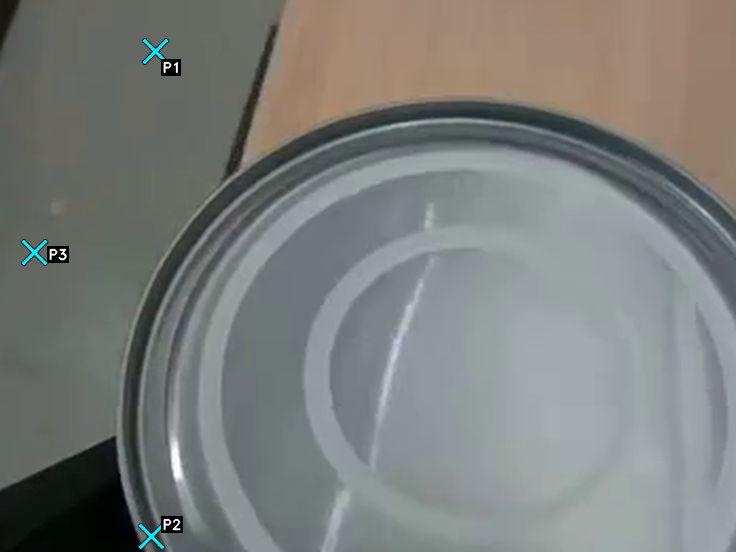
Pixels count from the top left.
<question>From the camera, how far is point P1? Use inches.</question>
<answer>Roughly 53.2 in.</answer>
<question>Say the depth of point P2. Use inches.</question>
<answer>Roughly 3.0 in.</answer>
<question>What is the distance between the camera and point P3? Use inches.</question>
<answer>Roughly 50.5 in.</answer>
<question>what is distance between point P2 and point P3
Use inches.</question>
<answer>Roughly 52.8 in.</answer>
